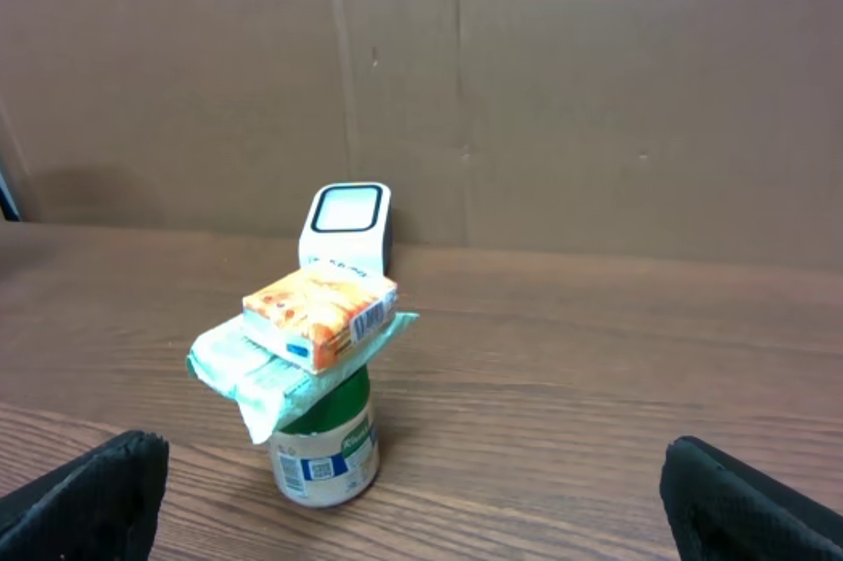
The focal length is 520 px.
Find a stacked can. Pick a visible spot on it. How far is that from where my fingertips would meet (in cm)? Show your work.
Where the fingertips would meet: at (414, 461), depth: about 9.5 cm
Stacked can: at (327, 449), depth: about 29.1 cm
Forward = object depth - fingertip depth = 29.1 - 9.5 = 19.6 cm
Right of the fingertips: about -4.9 cm
Down from the fingertips: about 6.6 cm
Straight-line distance = sqrt(forward^2 + right^2 + down^2) = sqrt(19.6^2 + (-4.9)^2 + 6.6^2) = 21.3 cm
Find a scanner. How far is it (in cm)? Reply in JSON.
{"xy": [348, 224], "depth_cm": 56.0}
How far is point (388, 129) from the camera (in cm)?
62.7
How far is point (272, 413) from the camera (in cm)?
24.3
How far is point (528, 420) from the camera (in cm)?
36.8
